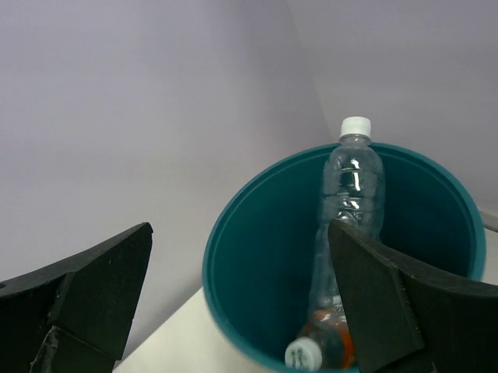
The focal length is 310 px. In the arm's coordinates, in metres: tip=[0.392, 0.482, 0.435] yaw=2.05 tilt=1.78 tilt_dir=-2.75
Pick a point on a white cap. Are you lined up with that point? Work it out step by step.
White cap: pixel (311, 353)
Spot straight below the gripper: (316, 352)
Error right in the picture ≈ -0.004 m
Error up in the picture ≈ 0.000 m
Picture right, in the arm's axes = (cos(yaw), sin(yaw)) = (cos(2.05), sin(2.05)) = (-0.461, 0.887)
Picture up, in the arm's axes = (-sin(yaw), cos(yaw)) = (-0.887, -0.461)
Move = error right · picture right + error up · picture up = -0.004 · (-0.461, 0.887) + 0.000 · (-0.887, -0.461) = (0.002, -0.004) m
Goal = tip + move = (0.392, 0.482) + (0.002, -0.004) = (0.394, 0.478) m
Distance to move = √(0.002² + (-0.004)²) = 0.004 m
Lined up (within 0.02 m)? 0.004 < 0.02, so yes
